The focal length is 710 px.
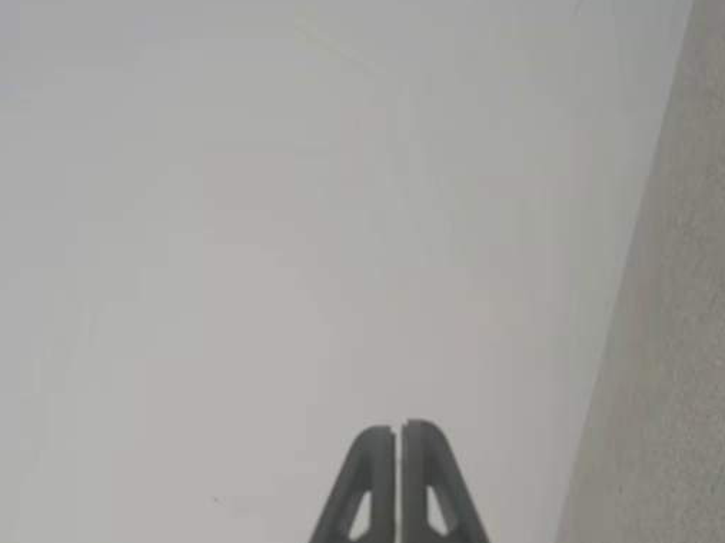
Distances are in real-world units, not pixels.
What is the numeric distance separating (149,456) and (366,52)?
0.39 m

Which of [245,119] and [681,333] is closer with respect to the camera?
[681,333]

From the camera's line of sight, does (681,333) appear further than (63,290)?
No

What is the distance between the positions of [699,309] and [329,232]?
12.41 inches

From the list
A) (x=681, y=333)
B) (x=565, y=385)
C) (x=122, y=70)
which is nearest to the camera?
(x=681, y=333)

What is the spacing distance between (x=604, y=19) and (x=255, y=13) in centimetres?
26.1

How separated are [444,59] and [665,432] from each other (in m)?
0.34

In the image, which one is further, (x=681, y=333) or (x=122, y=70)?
(x=122, y=70)

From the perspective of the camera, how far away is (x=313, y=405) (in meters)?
0.61

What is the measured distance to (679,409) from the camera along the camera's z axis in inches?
12.07

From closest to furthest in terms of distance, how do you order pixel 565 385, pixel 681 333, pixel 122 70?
pixel 681 333 → pixel 122 70 → pixel 565 385

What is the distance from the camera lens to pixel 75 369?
593 mm

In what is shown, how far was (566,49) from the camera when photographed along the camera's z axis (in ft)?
1.80

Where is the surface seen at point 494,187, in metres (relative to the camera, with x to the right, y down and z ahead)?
(0.107, -0.066, 0.570)

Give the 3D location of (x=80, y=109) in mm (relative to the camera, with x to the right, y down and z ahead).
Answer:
(-197, -113, 510)

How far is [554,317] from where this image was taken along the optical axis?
0.63 metres

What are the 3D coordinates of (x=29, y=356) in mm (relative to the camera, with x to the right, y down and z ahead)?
(-273, 71, 582)

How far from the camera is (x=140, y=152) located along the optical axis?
20.68 inches

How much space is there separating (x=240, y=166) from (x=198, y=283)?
0.329 ft

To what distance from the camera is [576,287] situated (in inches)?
24.81

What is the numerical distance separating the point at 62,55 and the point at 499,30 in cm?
31.5

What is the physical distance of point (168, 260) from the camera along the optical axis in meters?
0.56

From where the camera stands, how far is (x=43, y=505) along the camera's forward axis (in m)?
0.64
